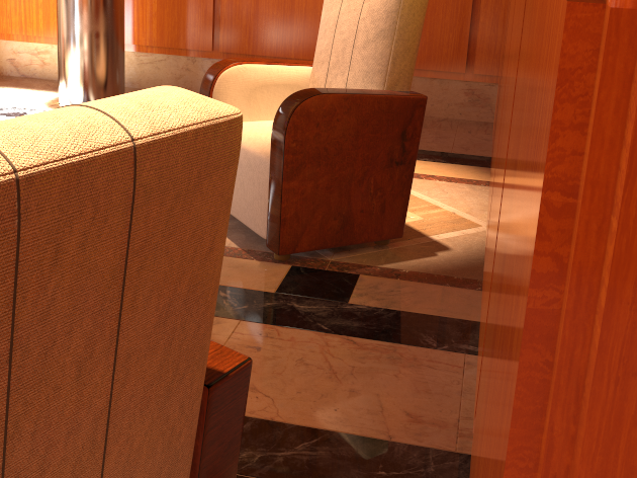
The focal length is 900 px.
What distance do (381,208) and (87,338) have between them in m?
2.37

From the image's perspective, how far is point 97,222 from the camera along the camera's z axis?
843 millimetres

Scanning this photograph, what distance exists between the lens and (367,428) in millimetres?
2164

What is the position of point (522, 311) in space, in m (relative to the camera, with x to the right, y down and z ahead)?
(0.13, 0.05, 0.58)

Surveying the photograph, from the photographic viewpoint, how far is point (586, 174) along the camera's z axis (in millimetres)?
491

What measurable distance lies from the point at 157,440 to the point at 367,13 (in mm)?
2391

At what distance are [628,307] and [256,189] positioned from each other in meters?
2.69

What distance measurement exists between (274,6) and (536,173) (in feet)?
16.7

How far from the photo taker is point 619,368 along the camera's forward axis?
50cm

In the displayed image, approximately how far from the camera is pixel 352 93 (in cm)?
300

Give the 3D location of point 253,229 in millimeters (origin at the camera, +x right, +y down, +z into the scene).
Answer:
(-235, -35, 3225)

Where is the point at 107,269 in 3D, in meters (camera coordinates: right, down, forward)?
(-0.21, 0.03, 0.88)

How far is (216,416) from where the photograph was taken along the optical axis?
1207 mm

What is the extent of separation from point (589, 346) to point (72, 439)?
602 millimetres

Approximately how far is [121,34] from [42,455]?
4546 mm

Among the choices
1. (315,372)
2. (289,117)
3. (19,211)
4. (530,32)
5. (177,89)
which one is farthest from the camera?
(289,117)

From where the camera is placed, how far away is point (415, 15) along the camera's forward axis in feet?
10.2

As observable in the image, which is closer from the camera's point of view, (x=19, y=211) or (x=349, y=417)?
(x=19, y=211)

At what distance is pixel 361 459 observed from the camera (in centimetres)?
205

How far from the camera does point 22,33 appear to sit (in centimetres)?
586

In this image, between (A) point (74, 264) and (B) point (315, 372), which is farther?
(B) point (315, 372)

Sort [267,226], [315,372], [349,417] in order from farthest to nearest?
[267,226] → [315,372] → [349,417]

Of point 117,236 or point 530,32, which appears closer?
point 117,236
